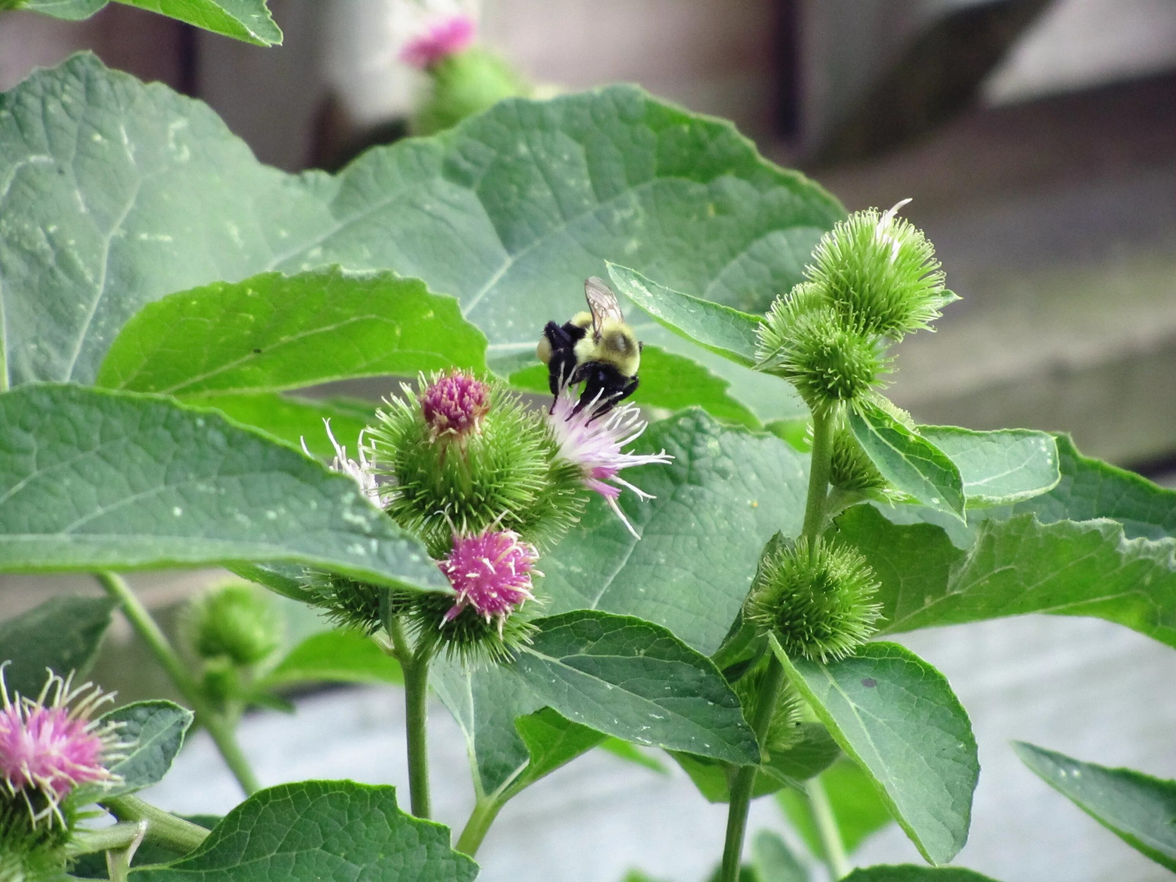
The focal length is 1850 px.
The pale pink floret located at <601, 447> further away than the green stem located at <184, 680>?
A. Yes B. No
B.
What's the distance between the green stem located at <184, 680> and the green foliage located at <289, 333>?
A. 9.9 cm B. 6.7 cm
A.
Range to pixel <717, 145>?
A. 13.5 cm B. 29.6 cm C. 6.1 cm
B.
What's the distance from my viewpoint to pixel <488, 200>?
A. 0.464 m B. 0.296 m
B.
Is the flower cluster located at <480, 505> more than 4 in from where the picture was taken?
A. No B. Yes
B.
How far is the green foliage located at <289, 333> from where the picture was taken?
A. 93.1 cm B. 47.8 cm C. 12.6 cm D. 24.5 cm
D.
